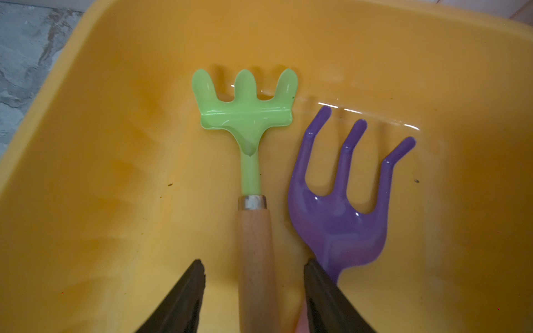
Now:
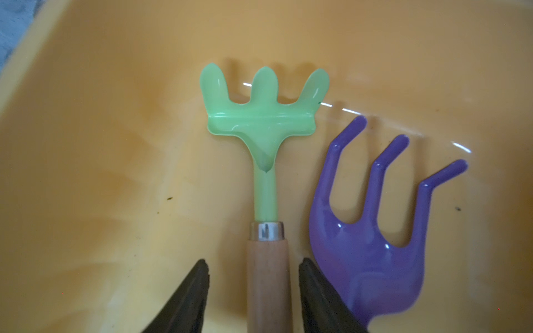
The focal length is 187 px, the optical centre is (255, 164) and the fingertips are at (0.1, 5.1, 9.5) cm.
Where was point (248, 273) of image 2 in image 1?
[237, 236]
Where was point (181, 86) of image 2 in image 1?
[178, 90]
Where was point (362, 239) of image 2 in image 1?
[336, 211]
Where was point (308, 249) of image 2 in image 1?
[288, 220]
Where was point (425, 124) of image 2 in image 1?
[382, 110]
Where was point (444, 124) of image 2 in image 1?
[398, 109]
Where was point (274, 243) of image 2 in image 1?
[257, 211]
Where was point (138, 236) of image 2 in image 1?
[144, 217]
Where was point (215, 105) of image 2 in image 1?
[206, 104]
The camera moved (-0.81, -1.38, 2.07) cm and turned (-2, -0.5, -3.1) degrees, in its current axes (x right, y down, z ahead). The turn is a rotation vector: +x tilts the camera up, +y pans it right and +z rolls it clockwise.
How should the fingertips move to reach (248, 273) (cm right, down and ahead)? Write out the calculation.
In image 1: (237, 236)
Lens distortion: small
Corrected for the turn = (237, 236) rotated by (2, 0.5, 3.1) degrees = (235, 228)
Disparity in y = 228 - 273 = -45 px
Pixels from centre = 228 - 164 = 64 px
Depth = (focal length × move down - pixels from centre × move ahead) / disparity = (187 × (-1.38) - 64 × 2.07) / (-45) = (-258.06 - 132.48) / (-45) = -390.54 / (-45) = 8.7 cm
Right of the camera ≈ -0.3 cm
Down from the camera ≈ 4.8 cm
From the fingertips = (right, down, depth) - fingertips = (-0.3, 4.8, 8.7) - (0.1, 5.1, 9.5) = (-0.4, -0.3, -0.8) cm
Between the fingers? yes
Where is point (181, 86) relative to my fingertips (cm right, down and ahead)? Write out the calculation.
In image 1: (178, 90)
Lens distortion: small
Corrected for the turn = (178, 90) rotated by (2, 0.5, 3.1) degrees = (183, 79)
Disparity in y = 79 - 86 = -7 px, too small to triangulate
Depth ≈ 11.3 cm
Right of the camera ≈ -4.5 cm
Down from the camera ≈ -4.4 cm
From the fingertips = (right, down, depth) - fingertips = (-4.5, -4.4, 11.3) - (0.1, 5.1, 9.5) = (-4.6, -9.5, 1.8) cm
Between the fingers? no
